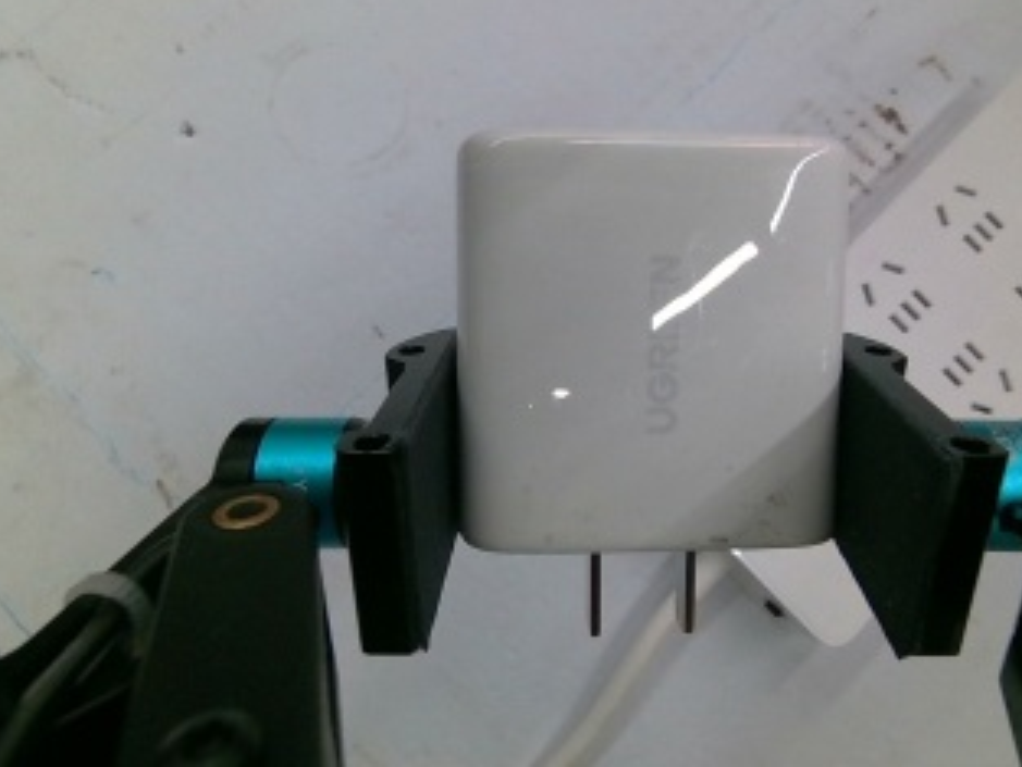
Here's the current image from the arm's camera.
The adapter @ (654, 243) is at a depth of 88 mm.
From the image, the width of the adapter @ (654, 243) is estimated at 49 mm.
